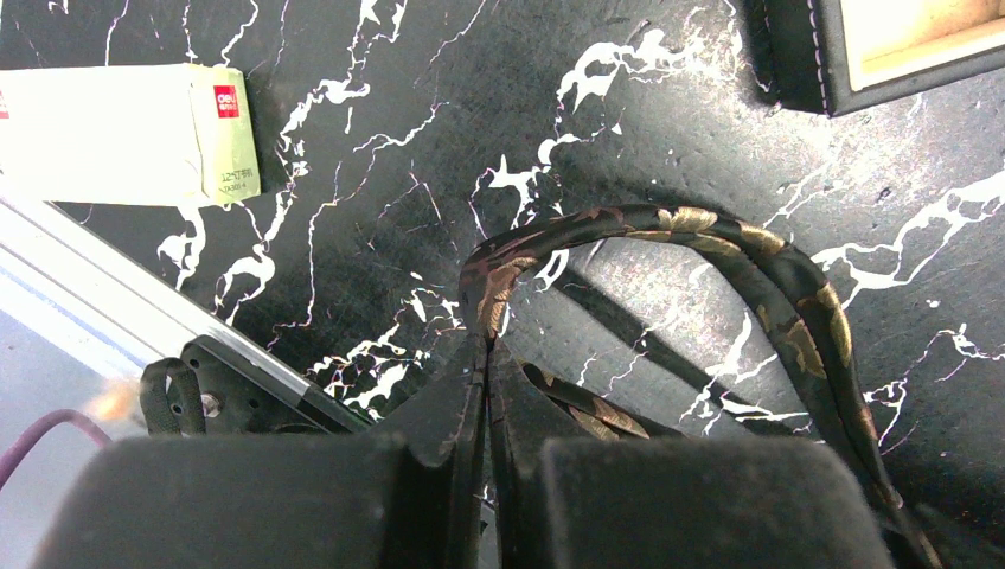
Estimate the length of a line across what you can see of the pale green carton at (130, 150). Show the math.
Actual span ≈ 5.7 cm
Opposite edges: (130, 65), (130, 204)
Apparent span = 204 - 65 = 139 px
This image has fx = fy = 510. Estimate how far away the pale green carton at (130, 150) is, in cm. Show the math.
Distance = focal length * actual span / apparent span = 510 * 5.7 / 139 = 20.9 cm
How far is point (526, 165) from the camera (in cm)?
20.9
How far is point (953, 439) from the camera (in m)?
0.210
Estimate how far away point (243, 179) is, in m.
0.226
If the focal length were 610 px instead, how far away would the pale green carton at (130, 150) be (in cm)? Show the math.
Distance = focal length * actual span / apparent span = 610 * 5.7 / 139 = 25.0 cm
